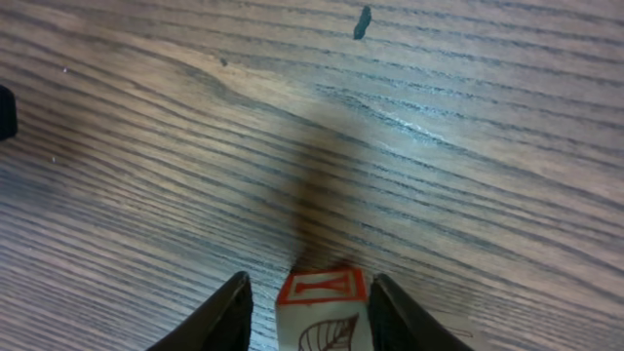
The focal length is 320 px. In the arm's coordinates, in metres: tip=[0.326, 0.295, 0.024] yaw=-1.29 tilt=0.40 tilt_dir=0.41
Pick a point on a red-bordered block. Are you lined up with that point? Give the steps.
Red-bordered block: at (326, 286)
Where the gripper would land: (309, 286)
Offset right in the picture ≈ 0.005 m
Offset up in the picture ≈ -0.004 m
Picture right, in the arm's axes = (cos(yaw), sin(yaw)) = (cos(-1.29), sin(-1.29)) = (0.277, -0.961)
Picture up, in the arm's axes = (-sin(yaw), cos(yaw)) = (0.961, 0.277)
Move = offset right × picture right + offset up × picture up = 0.005 × (0.277, -0.961) + (-0.004) × (0.961, 0.277) = (-0.002, -0.006) m
Target = tip + move = (0.326, 0.295) + (-0.002, -0.006) = (0.324, 0.289) m
Distance to move = √((-0.002)² + (-0.006)²) = 0.006 m
Lined up (within 0.02 m)? 0.006 < 0.02, so yes
